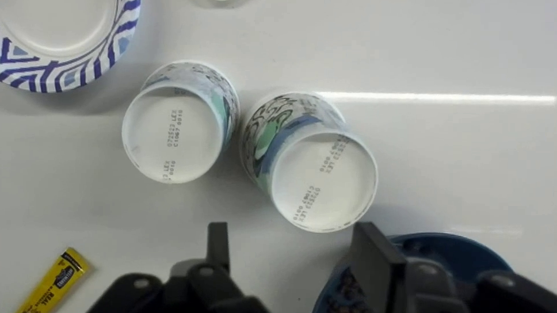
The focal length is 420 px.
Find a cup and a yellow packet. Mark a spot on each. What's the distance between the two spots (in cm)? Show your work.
Cup: at (181, 118), depth ≈ 25.5 cm
Yellow packet: at (68, 267), depth ≈ 40.0 cm
Difference across the image ≈ 16.6 cm
Depth difference = 40.0 − 25.5 = 14.5 cm
Total distance = √(difference across the image² + depth difference²) = √(16.6² + 14.5²) = 22.0 cm
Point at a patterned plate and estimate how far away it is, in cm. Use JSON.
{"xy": [35, 72], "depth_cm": 32.6}
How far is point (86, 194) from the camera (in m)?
0.385
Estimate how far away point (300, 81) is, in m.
0.352
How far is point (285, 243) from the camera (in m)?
0.397
